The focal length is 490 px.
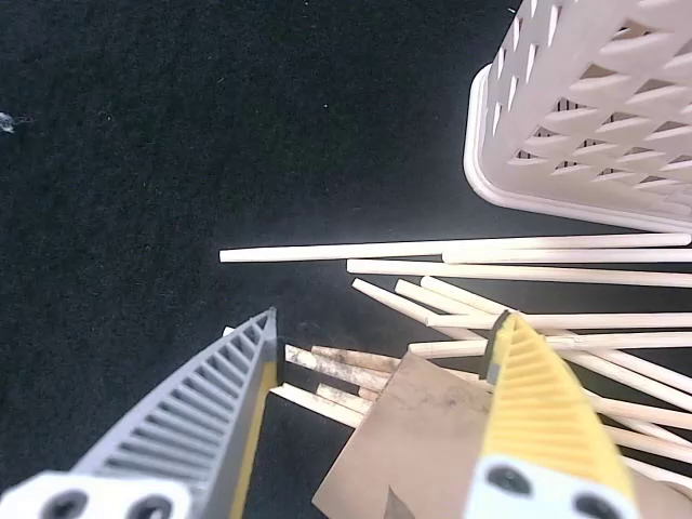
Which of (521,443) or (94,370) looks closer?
(521,443)

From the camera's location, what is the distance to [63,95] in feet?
0.705

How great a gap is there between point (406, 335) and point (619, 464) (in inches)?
4.43

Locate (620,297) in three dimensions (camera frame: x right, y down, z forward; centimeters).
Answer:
(11.8, 1.9, 20.4)

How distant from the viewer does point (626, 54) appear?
0.420 feet

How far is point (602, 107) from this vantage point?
14.8cm

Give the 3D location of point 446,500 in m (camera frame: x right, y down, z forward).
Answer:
(0.027, 0.058, 0.116)

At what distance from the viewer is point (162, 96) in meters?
0.218

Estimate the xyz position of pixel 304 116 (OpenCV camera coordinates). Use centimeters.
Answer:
(-1.3, -6.1, 22.0)

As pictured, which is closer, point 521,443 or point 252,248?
point 521,443

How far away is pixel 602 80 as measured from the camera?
0.457 ft

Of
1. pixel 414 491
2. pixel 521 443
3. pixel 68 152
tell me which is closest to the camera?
pixel 521 443

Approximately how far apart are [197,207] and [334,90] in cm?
8.2

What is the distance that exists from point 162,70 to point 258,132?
0.053 meters

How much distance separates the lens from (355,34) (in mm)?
237

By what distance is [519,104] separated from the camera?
0.167 meters

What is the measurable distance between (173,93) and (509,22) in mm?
167

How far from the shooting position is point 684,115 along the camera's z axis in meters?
0.142

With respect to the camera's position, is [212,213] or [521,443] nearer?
[521,443]

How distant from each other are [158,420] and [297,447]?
9.8cm

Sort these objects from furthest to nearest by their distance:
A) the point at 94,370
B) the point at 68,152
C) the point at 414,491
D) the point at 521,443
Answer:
the point at 68,152, the point at 94,370, the point at 414,491, the point at 521,443

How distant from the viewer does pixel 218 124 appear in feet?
0.708

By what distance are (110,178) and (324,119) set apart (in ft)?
0.310
